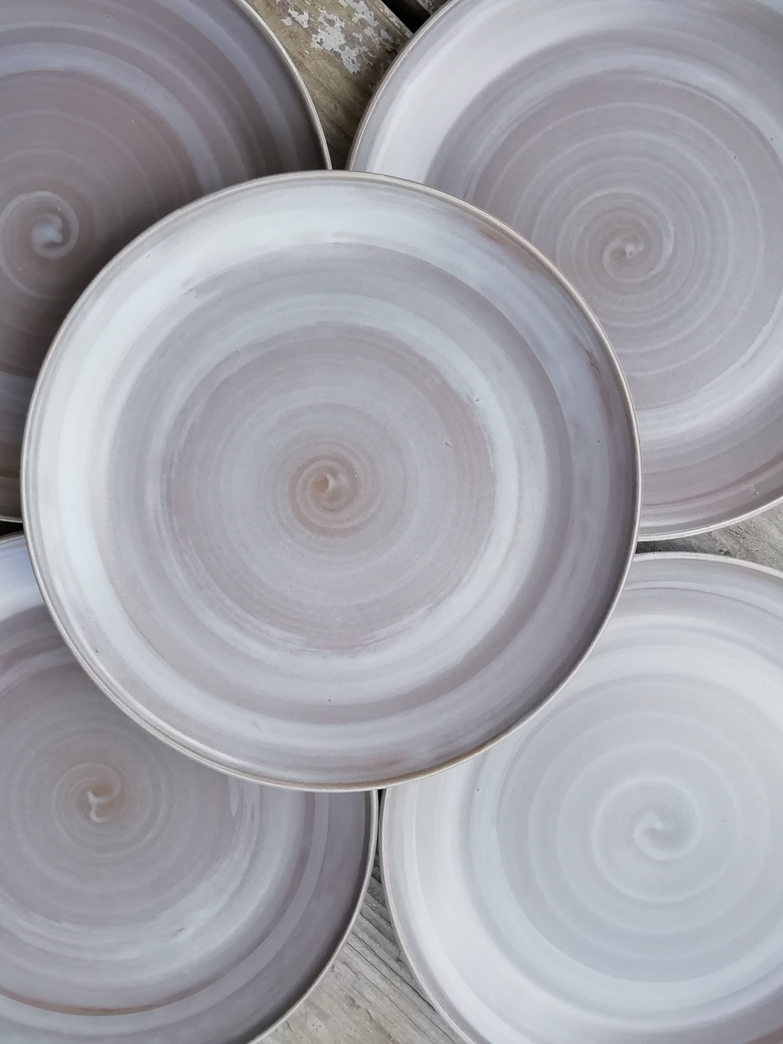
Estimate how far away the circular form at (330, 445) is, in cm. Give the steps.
Edge pixels: (330, 173), (330, 791)
Actual size ≈ 27.7 cm
Size in the image = 791 - 173 = 618 px
Focal length ≈ 1040 px
Distance from the camera = focal length · actual size / size in the image = 1040 · 27.7 / 618 = 46.6 cm
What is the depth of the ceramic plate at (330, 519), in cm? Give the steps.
Edge pixels: (20, 480), (639, 480)
Actual size ≈ 27.7 cm
Size in the image = 639 - 20 = 619 px
Distance from the camera = focal length · actual size / size in the image = 1040 · 27.7 / 619 = 46.5 cm
